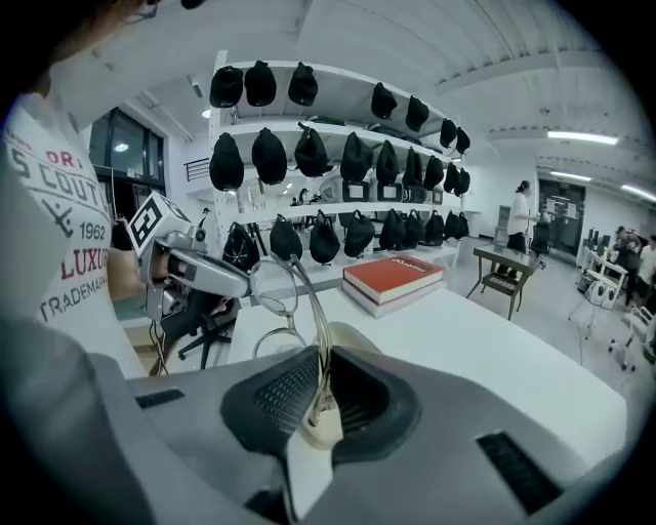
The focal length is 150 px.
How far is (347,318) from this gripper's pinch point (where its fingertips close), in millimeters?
254

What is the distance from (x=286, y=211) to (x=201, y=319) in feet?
2.847

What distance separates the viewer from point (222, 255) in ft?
1.949

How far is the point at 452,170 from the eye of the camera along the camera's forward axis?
0.934m

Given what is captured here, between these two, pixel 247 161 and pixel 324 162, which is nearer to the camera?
pixel 324 162

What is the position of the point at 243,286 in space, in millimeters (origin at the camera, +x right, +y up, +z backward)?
(-97, -23, -164)

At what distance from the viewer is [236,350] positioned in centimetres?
26.2

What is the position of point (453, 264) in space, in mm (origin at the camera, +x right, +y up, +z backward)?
(1343, 28, -1394)

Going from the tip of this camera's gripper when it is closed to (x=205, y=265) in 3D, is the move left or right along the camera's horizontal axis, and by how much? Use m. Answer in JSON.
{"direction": "left", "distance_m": 0.128}

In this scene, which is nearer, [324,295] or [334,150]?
[324,295]

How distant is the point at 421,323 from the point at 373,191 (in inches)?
38.08

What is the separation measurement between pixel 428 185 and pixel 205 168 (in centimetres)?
684.5

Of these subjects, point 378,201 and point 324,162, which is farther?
point 378,201

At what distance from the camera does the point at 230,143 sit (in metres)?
0.457

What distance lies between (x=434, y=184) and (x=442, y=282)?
3.085ft

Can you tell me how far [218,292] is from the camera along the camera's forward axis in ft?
0.501

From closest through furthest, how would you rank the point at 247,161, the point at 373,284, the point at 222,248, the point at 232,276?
the point at 232,276 < the point at 373,284 < the point at 222,248 < the point at 247,161

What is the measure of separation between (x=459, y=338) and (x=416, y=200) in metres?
1.235

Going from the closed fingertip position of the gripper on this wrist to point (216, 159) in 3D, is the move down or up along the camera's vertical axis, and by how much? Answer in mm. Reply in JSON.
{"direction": "up", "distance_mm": 472}

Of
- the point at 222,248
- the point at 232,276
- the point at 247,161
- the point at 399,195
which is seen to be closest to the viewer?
the point at 232,276

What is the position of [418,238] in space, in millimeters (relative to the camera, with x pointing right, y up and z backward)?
(598, 186, -929)

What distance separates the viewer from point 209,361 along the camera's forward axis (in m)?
0.863

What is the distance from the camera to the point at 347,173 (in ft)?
2.362

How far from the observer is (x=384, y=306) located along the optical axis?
32.5 centimetres

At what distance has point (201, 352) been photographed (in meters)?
0.941

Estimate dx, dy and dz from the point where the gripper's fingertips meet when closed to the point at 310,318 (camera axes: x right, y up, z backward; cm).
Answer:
(-3.6, -7.0, -25.0)

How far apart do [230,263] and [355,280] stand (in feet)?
1.777
